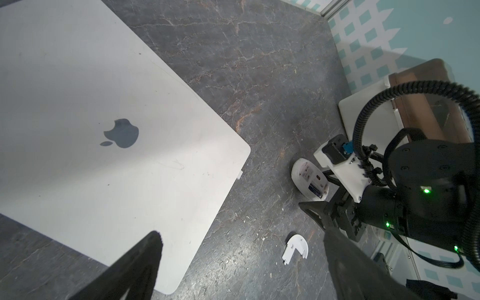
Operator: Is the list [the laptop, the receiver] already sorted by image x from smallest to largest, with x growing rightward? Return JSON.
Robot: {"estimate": "yes"}
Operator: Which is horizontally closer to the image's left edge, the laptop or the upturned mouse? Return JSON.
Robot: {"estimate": "the laptop"}
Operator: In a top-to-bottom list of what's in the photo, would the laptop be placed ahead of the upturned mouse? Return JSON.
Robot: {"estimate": "yes"}
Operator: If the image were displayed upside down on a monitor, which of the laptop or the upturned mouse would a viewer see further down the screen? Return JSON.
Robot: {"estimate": "the laptop"}
